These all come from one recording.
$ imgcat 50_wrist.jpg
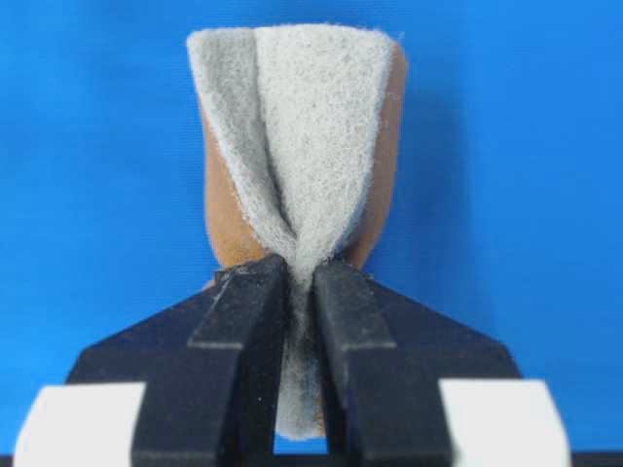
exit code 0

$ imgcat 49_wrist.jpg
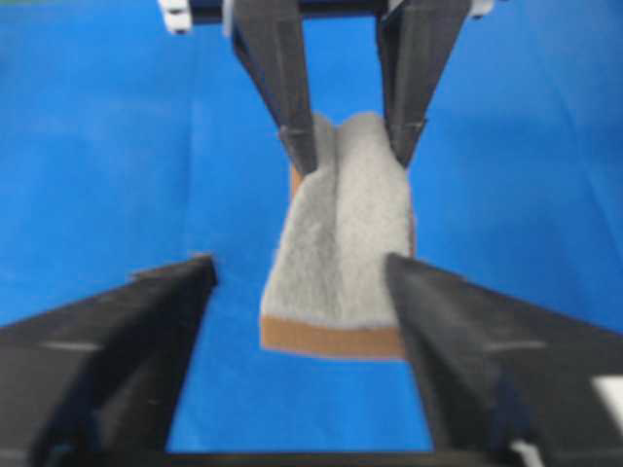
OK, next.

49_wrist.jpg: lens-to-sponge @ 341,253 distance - 23.4 centimetres.
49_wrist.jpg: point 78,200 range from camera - 46.2 centimetres.
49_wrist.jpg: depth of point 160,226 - 44.0 centimetres.
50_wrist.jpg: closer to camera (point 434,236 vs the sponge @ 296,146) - The sponge @ 296,146.
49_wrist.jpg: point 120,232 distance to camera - 44.0 centimetres.
